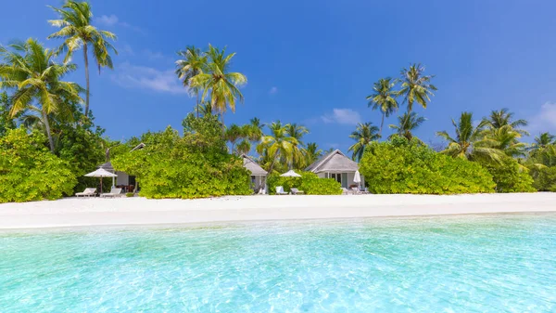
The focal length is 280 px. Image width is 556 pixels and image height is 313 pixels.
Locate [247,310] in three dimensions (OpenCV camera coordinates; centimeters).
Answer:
(-40, 203, 374)

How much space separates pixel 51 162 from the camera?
15.7 metres

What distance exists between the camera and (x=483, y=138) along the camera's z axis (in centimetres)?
2275

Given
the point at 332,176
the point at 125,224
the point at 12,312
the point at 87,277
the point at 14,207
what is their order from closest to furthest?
the point at 12,312, the point at 87,277, the point at 125,224, the point at 14,207, the point at 332,176

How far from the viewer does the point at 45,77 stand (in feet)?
54.9

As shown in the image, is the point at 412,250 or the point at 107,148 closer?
the point at 412,250

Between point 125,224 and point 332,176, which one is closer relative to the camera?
point 125,224

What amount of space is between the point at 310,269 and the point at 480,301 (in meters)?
2.58

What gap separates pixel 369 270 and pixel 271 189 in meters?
15.2

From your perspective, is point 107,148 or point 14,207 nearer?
point 14,207

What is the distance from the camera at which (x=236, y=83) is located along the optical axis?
19781 millimetres

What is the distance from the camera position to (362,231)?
340 inches

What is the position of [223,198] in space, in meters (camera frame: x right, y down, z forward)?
(-3.11, 2.39, 16.25)

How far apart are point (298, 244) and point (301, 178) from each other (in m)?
13.3

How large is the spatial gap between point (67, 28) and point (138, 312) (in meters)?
23.7

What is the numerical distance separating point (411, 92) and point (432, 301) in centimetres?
2765

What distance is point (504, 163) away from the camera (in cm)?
2131

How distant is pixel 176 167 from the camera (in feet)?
52.9

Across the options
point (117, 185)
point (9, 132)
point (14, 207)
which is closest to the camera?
point (14, 207)

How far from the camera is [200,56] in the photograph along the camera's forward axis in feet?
90.1

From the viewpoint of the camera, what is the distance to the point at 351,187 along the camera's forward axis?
23.7 meters

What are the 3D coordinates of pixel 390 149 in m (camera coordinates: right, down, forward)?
(7.98, -0.46, 20.09)

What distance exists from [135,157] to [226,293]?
16.7m
